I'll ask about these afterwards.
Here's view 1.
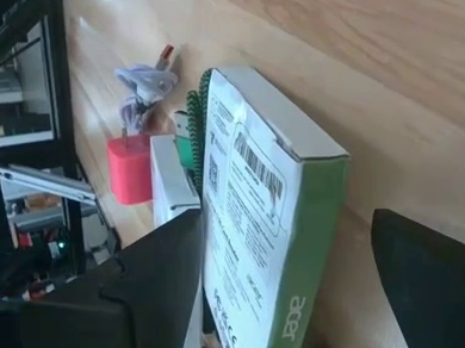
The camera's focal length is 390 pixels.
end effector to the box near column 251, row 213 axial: 1.7 cm
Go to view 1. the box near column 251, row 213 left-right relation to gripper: left
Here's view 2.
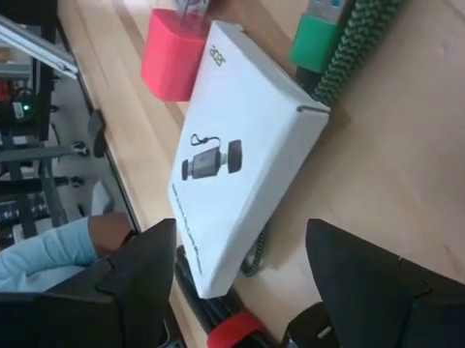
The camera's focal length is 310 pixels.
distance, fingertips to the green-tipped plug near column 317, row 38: 7.1 cm
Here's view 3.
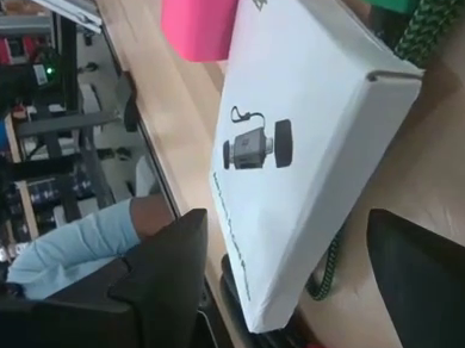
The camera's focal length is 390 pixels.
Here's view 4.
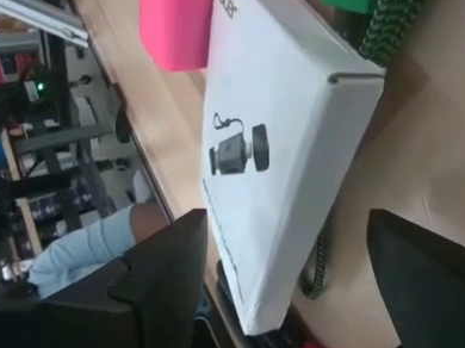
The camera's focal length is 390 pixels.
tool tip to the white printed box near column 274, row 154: 2.0 cm
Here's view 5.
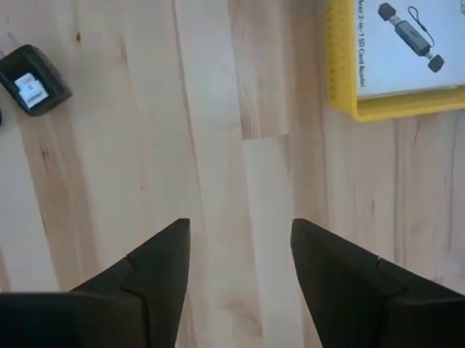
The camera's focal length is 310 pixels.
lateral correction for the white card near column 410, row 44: 15.2 cm to the right
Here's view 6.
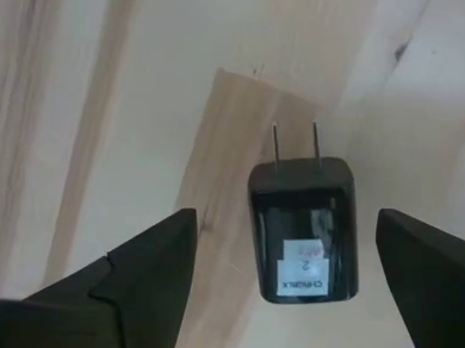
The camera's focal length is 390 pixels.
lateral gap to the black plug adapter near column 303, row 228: 0.4 cm to the right
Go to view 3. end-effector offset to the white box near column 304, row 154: 0.3 cm to the right, 2.1 cm up, 0.1 cm back
